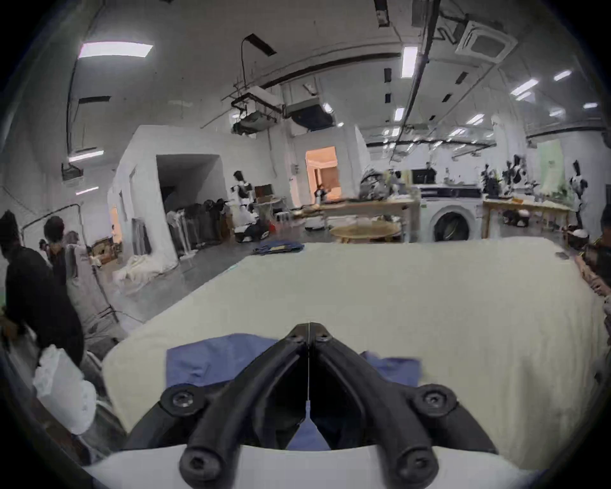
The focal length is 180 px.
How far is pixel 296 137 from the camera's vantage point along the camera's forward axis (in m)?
6.064

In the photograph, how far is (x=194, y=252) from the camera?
3.692 metres

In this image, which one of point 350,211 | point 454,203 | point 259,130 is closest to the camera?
point 454,203

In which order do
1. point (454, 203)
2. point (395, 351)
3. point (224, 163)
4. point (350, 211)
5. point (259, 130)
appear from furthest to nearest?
point (259, 130) > point (224, 163) > point (350, 211) > point (454, 203) > point (395, 351)

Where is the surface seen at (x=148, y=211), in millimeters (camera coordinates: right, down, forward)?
(-3107, -663, 2662)

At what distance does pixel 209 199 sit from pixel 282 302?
16.056 feet

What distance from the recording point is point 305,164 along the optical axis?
20.680 feet

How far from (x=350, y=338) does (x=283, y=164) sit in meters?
6.293

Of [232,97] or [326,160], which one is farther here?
[326,160]

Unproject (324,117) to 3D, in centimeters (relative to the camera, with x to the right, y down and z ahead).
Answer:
(60.4, -406.5, 484.3)

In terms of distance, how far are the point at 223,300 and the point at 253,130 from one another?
6517mm

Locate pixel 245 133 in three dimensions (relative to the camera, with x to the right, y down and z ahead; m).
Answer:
(-2.143, -3.934, 5.407)

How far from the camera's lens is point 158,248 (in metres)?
2.852

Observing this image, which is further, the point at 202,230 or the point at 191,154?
the point at 202,230

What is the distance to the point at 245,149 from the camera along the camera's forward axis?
16.840ft

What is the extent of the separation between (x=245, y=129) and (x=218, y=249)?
416.1cm

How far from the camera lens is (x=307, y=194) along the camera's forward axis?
6619 mm

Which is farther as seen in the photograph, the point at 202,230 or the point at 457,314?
the point at 202,230

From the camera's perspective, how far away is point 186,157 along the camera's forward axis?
351.4 cm

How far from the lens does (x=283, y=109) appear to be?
4.887m

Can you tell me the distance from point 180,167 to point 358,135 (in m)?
6.101

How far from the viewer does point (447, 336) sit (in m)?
0.291

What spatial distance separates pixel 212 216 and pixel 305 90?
6279 millimetres
